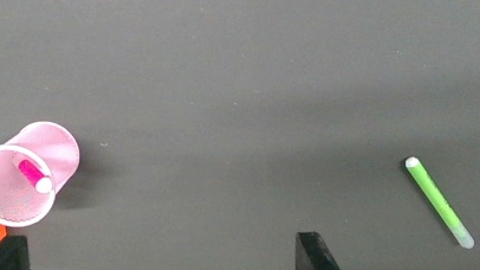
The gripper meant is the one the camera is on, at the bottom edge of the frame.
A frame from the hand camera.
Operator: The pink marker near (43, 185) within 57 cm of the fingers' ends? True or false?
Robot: True
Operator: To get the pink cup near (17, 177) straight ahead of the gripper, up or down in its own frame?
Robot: Down
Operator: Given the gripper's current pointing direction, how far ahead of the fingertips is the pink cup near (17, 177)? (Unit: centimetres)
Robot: 35.4 cm
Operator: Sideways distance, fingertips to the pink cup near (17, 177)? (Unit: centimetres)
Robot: Left 19.2 cm
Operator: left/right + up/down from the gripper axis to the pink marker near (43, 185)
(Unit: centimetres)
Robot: Left 13.8 cm, then down 5.7 cm
